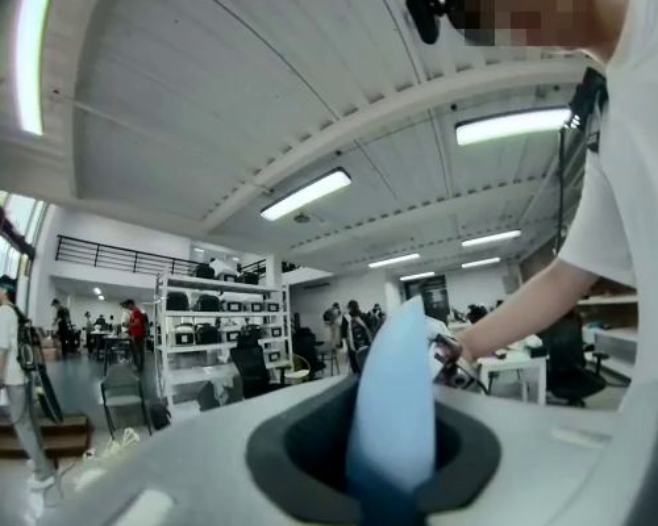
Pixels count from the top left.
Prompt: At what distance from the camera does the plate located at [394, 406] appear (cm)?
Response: 6.9 centimeters, roughly.

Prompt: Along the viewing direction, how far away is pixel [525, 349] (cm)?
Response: Looks like 115.6 centimeters.

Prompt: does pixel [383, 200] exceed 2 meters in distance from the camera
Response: yes

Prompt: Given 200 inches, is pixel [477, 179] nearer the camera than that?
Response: yes

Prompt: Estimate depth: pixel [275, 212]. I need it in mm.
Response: Approximately 2376 millimeters.

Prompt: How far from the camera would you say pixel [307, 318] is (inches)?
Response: Approximately 205.4 inches.

